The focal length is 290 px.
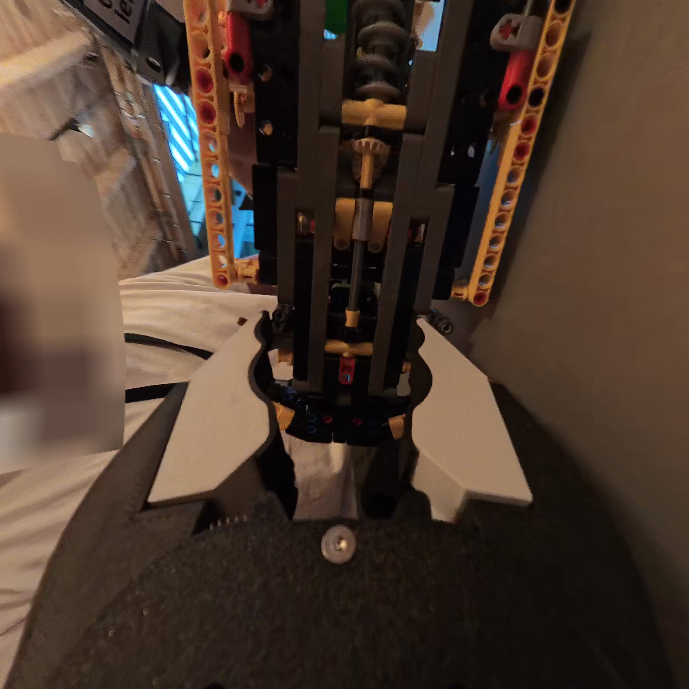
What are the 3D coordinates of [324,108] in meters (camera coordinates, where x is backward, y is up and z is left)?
(-0.101, 0.082, 0.007)

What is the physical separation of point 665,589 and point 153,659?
10.9 cm

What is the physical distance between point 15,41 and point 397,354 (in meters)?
4.977

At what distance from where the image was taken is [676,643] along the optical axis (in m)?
0.067

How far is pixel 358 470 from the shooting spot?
0.902 ft

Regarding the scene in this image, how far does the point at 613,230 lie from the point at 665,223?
0.013 meters

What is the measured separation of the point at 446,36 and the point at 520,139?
4.3 cm

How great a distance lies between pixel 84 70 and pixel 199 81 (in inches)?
219.39

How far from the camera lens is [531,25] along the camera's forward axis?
93mm

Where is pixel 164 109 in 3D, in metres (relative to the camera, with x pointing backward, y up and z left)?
(-4.717, 3.833, 2.937)

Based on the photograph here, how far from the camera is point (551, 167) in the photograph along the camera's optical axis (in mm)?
108

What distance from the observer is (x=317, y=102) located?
0.100 meters

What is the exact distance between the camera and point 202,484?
0.062 m

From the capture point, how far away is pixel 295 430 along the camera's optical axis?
0.154 m

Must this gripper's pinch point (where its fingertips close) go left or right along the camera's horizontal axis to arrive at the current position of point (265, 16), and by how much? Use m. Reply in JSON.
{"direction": "left", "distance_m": 0.024}

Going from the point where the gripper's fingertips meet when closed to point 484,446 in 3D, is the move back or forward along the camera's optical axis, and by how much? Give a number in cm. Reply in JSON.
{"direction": "back", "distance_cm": 8.2}

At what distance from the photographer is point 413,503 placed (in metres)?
0.058

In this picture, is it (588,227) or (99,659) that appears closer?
(99,659)

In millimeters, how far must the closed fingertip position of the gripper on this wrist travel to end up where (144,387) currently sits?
278

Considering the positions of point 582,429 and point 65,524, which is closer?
point 582,429

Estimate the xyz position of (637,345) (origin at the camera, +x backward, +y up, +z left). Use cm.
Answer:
(-7.9, 0.0, -8.0)

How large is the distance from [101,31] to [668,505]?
372 millimetres

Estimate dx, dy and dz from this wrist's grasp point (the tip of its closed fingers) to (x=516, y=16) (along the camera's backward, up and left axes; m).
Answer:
(0.060, 0.090, -0.056)

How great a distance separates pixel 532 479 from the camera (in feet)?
0.208

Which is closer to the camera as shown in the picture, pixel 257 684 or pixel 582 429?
pixel 257 684

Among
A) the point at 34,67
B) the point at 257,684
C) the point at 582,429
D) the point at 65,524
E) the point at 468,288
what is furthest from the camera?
the point at 34,67

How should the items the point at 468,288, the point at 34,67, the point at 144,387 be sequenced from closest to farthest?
1. the point at 468,288
2. the point at 144,387
3. the point at 34,67
